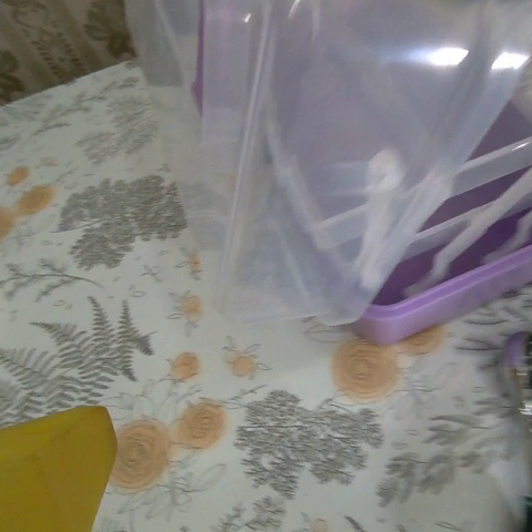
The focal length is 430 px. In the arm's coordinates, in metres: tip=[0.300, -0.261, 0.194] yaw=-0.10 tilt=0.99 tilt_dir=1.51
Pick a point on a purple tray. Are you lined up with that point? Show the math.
Purple tray: pixel (395, 316)
Spot straight below the gripper: (345, 484)
Offset right in the image ≈ 0.027 m
Offset up in the image ≈ 0.067 m
Image right, in the arm's axes = (cos(yaw), sin(yaw)) = (cos(-0.10), sin(-0.10)) = (0.995, -0.100)
Image up, in the arm's axes = (-sin(yaw), cos(yaw)) = (0.100, 0.995)
Move = offset right × image right + offset up × image up = 0.027 × (0.995, -0.100) + 0.067 × (0.100, 0.995) = (0.034, 0.064) m
Goal = tip + move = (0.300, -0.261) + (0.034, 0.064) = (0.334, -0.197) m
Distance to move = √(0.034² + 0.064²) = 0.072 m
Lined up (within 0.02 m)? 0.072 ≥ 0.02, so no
